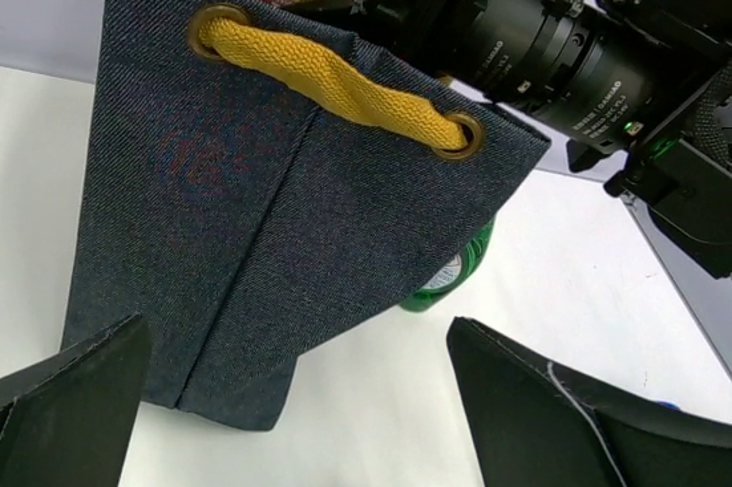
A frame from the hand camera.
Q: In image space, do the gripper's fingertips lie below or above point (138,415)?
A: above
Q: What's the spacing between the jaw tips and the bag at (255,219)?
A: 13.1 cm
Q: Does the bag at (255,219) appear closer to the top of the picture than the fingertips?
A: yes
